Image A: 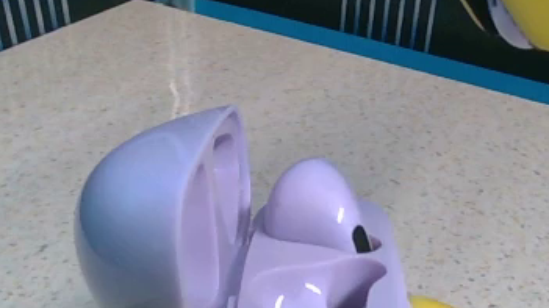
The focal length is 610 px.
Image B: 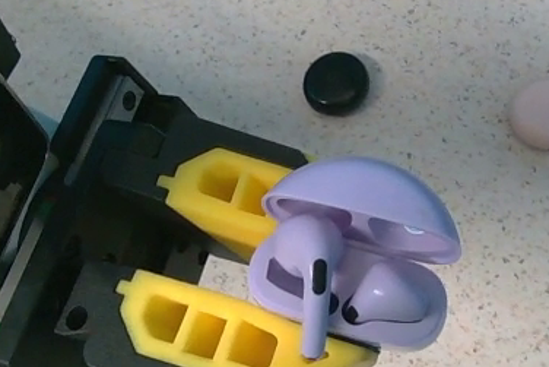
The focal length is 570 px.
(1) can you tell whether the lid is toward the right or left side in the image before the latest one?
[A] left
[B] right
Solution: A
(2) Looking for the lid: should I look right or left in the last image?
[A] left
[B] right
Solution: B
